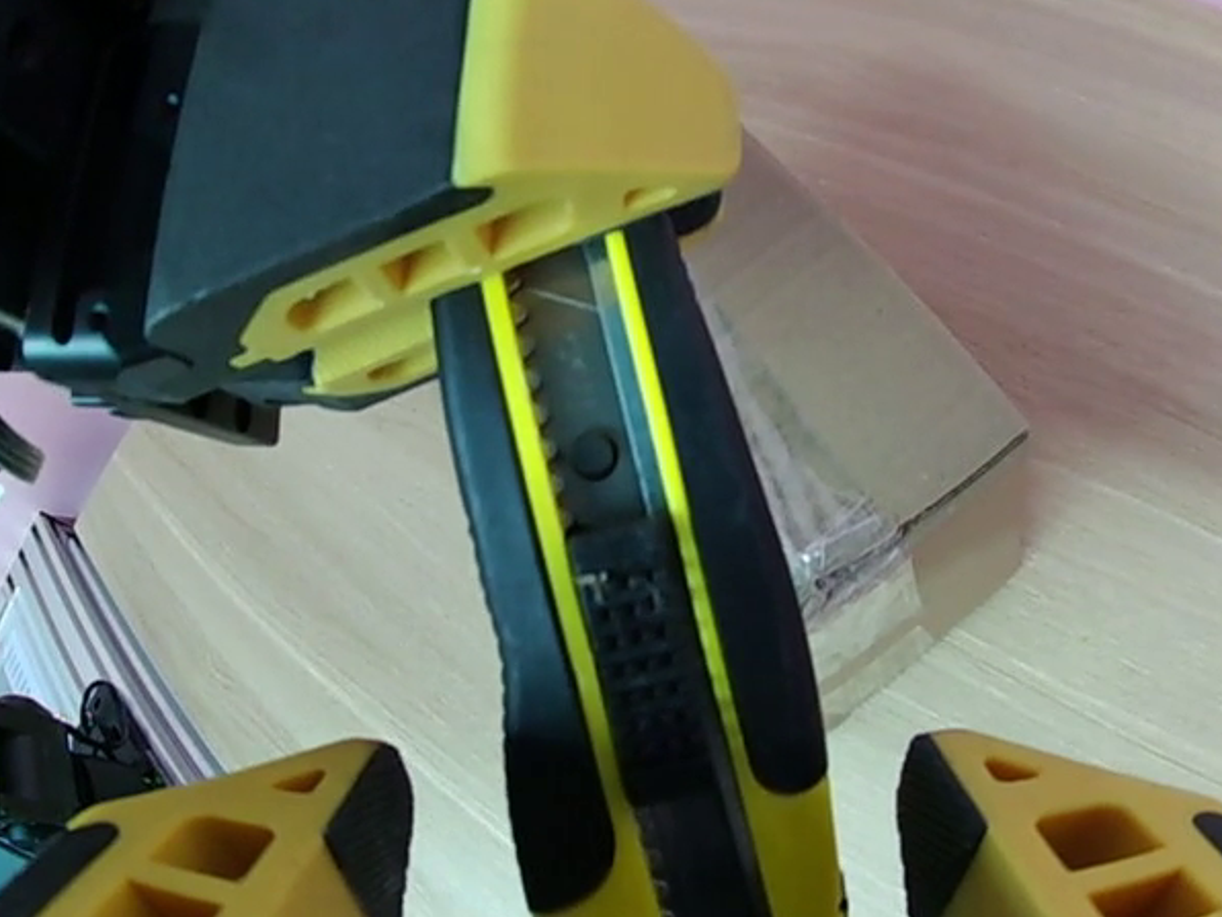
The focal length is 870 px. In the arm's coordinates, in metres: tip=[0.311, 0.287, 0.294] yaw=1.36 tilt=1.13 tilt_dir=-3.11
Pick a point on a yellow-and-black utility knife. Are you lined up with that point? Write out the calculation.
Yellow-and-black utility knife: pixel (634, 595)
Going straight down, the gripper lands at: (659, 780)
Offset right in the image ~ 0.003 m
Offset up in the image ~ 0.019 m
Image right, in the arm's axes = (cos(yaw), sin(yaw)) = (cos(1.36), sin(1.36)) = (0.209, 0.978)
Image up, in the arm's axes = (-sin(yaw), cos(yaw)) = (-0.978, 0.209)
Move = offset right * image right + offset up * image up = 0.003 * (0.209, 0.978) + 0.019 * (-0.978, 0.209) = (-0.018, 0.007) m
New position = tip + move = (0.311, 0.287) + (-0.018, 0.007) = (0.293, 0.294) m
Length of the move = sqrt((-0.018)**2 + 0.007**2) = 0.019 m
Lined up (within 0.02 m)? 0.019 < 0.02, so yes
